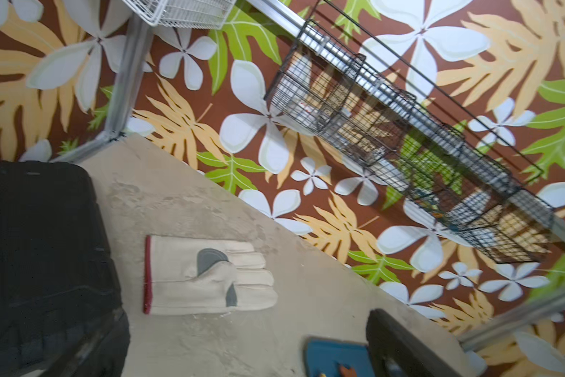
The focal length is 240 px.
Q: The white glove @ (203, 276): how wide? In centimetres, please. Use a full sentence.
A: In reality, the white glove @ (203, 276) is 13.2 cm wide.
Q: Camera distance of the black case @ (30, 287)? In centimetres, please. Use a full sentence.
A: The black case @ (30, 287) has a depth from the camera of 24.3 cm.
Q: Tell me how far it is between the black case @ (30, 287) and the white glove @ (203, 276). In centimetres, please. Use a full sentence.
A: A straight line from the black case @ (30, 287) to the white glove @ (203, 276) would be 23.1 cm long.
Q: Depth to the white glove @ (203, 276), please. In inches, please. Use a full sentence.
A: The distance from the camera to the white glove @ (203, 276) is 16.5 in.
